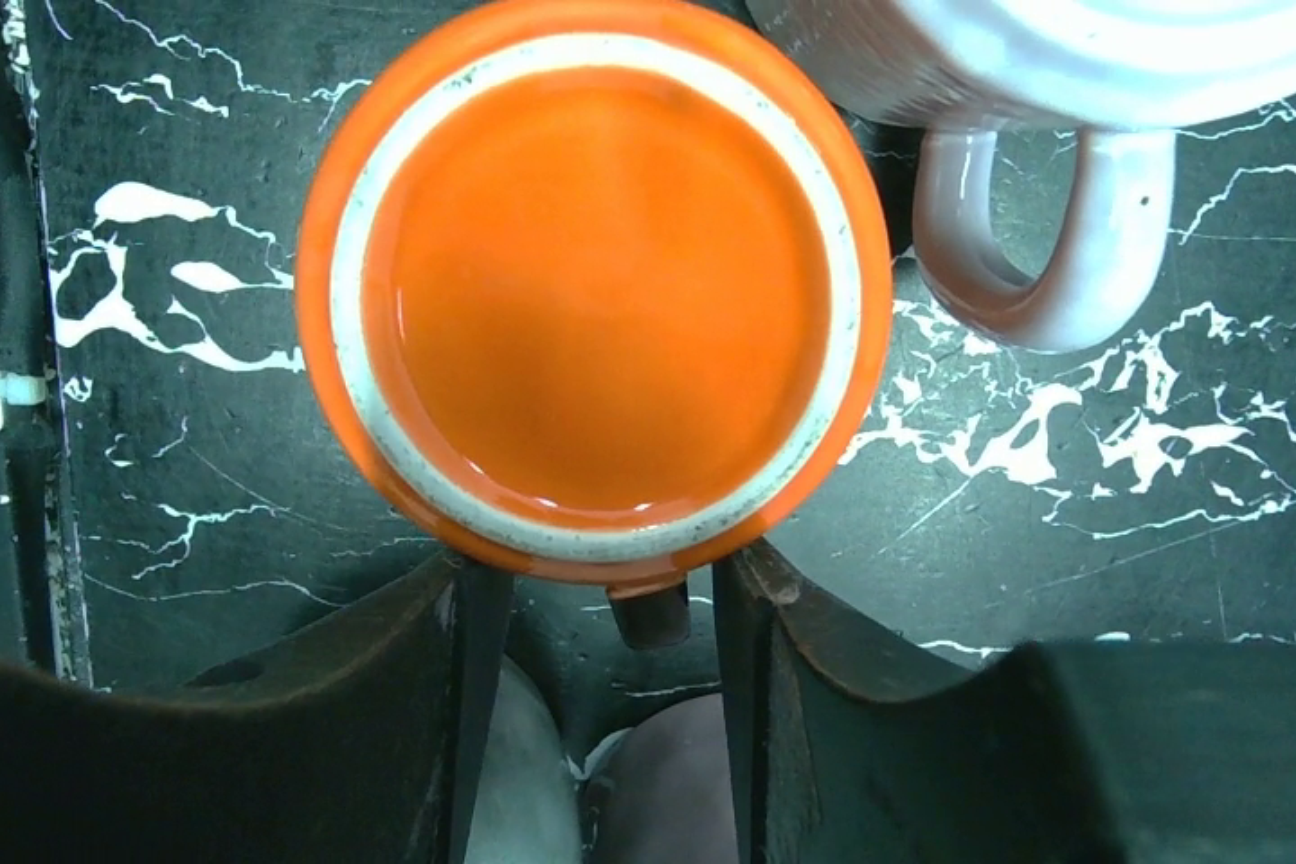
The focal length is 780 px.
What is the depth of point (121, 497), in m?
0.193
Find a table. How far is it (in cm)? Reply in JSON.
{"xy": [1143, 470], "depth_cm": 20.8}
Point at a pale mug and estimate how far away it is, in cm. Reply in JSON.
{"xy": [1053, 53], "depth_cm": 9.8}
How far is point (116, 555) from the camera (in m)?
0.197
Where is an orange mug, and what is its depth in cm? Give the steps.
Pixel: (596, 297)
Opposite edges: (355, 108), (835, 462)
Size in the image = √((835 − 355)² + (462 − 108)²) = 596 px
Actual size ≈ 7.9 cm
Depth = focal length × actual size / size in the image = 780 × 7.9 / 596 = 10.3 cm
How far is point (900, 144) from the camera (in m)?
0.178
